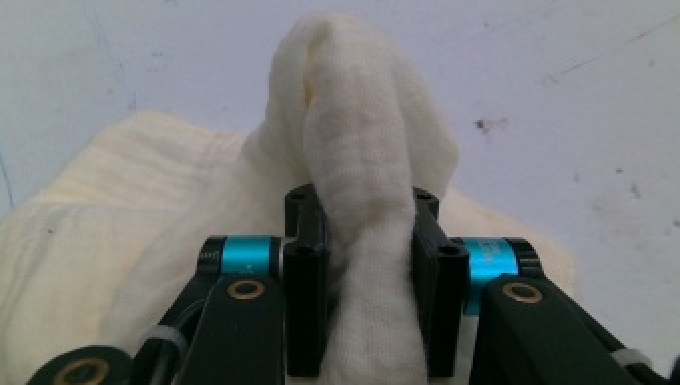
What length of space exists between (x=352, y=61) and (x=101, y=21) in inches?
6.31

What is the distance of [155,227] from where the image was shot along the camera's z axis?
0.475ft

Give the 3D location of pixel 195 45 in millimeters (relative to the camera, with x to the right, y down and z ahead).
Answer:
(-65, -66, 193)

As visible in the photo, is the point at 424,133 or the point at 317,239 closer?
the point at 317,239

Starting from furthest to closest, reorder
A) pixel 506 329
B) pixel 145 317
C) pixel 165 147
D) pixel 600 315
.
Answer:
pixel 165 147
pixel 600 315
pixel 145 317
pixel 506 329

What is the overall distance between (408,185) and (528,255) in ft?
0.092

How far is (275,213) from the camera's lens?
145mm

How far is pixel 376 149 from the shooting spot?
9.6 centimetres

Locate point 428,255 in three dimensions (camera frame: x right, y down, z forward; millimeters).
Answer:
(16, 12, 82)

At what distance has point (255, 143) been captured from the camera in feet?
0.502

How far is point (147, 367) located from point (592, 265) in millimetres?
145

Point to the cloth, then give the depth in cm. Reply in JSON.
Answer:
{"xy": [362, 149], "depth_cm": 9.6}

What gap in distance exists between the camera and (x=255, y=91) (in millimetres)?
181

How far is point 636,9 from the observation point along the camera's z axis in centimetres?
21.4

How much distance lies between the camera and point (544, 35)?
203 millimetres

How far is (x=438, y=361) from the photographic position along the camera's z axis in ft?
0.273

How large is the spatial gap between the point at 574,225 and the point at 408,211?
0.303ft

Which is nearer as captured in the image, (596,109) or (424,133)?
(424,133)
